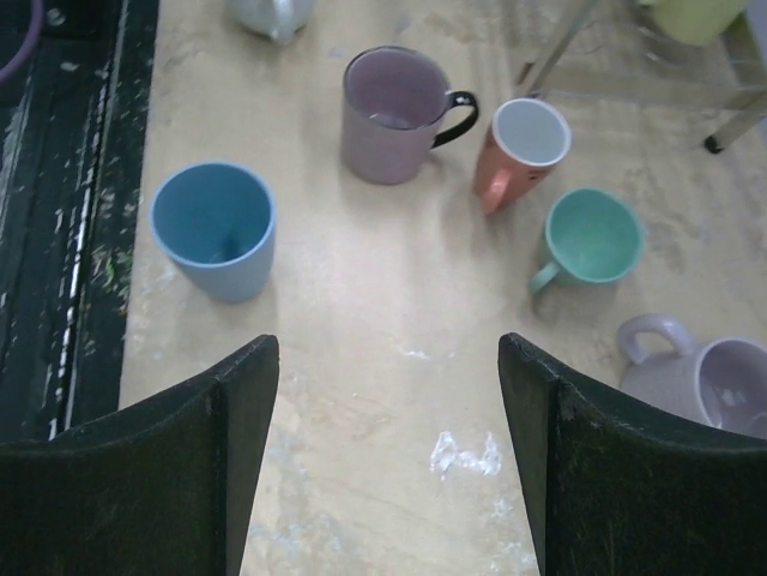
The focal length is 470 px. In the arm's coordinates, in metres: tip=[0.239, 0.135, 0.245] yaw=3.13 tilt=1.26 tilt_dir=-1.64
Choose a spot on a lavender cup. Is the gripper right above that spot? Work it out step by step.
Lavender cup: at (398, 95)
Going straight down, the gripper lands at: (342, 420)
Error right in the picture ≈ 0.040 m
Error up in the picture ≈ 0.288 m
Picture right, in the arm's axes = (cos(yaw), sin(yaw)) = (cos(3.13), sin(3.13)) = (-1.000, 0.012)
Picture up, in the arm's axes = (-sin(yaw), cos(yaw)) = (-0.012, -1.000)
Move = error right × picture right + error up × picture up = 0.040 × (-1.000, 0.012) + 0.288 × (-0.012, -1.000) = (-0.043, -0.288) m
New position = tip + move = (0.239, 0.135) + (-0.043, -0.288) = (0.196, -0.153) m
Length of the move = √((-0.043)² + (-0.288)²) = 0.291 m
Lined up (within 0.02 m)? 0.291 ≥ 0.02, so no
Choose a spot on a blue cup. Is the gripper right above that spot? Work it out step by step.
Blue cup: at (213, 210)
Going straight down, the gripper lands at: (342, 420)
Error right in the picture ≈ -0.105 m
Error up in the picture ≈ 0.144 m
Picture right, in the arm's axes = (cos(yaw), sin(yaw)) = (cos(3.13), sin(3.13)) = (-1.000, 0.012)
Picture up, in the arm's axes = (-sin(yaw), cos(yaw)) = (-0.012, -1.000)
Move = error right × picture right + error up × picture up = -0.105 × (-1.000, 0.012) + 0.144 × (-0.012, -1.000) = (0.103, -0.145) m
New position = tip + move = (0.239, 0.135) + (0.103, -0.145) = (0.342, -0.010) m
Length of the move = √(0.103² + (-0.145)²) = 0.178 m
Lined up (within 0.02 m)? 0.178 ≥ 0.02, so no
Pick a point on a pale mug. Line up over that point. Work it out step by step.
Pale mug: at (712, 384)
Going straight down, the gripper lands at: (342, 420)
Error right in the picture ≈ 0.317 m
Error up in the picture ≈ 0.029 m
Picture right, in the arm's axes = (cos(yaw), sin(yaw)) = (cos(3.13), sin(3.13)) = (-1.000, 0.012)
Picture up, in the arm's axes = (-sin(yaw), cos(yaw)) = (-0.012, -1.000)
Move = error right × picture right + error up × picture up = 0.317 × (-1.000, 0.012) + 0.029 × (-0.012, -1.000) = (-0.317, -0.025) m
New position = tip + move = (0.239, 0.135) + (-0.317, -0.025) = (-0.078, 0.110) m
Length of the move = √((-0.317)² + (-0.025)²) = 0.318 m
Lined up before the move (within 0.02 m)? 0.318 ≥ 0.02, so no
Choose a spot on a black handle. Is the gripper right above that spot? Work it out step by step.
Black handle: at (459, 99)
Going straight down, the gripper lands at: (342, 420)
Error right in the picture ≈ 0.088 m
Error up in the picture ≈ 0.261 m
Picture right, in the arm's axes = (cos(yaw), sin(yaw)) = (cos(3.13), sin(3.13)) = (-1.000, 0.012)
Picture up, in the arm's axes = (-sin(yaw), cos(yaw)) = (-0.012, -1.000)
Move = error right × picture right + error up × picture up = 0.088 × (-1.000, 0.012) + 0.261 × (-0.012, -1.000) = (-0.091, -0.260) m
New position = tip + move = (0.239, 0.135) + (-0.091, -0.260) = (0.148, -0.125) m
Length of the move = √((-0.091)² + (-0.260)²) = 0.275 m
Lined up (within 0.02 m)? 0.275 ≥ 0.02, so no
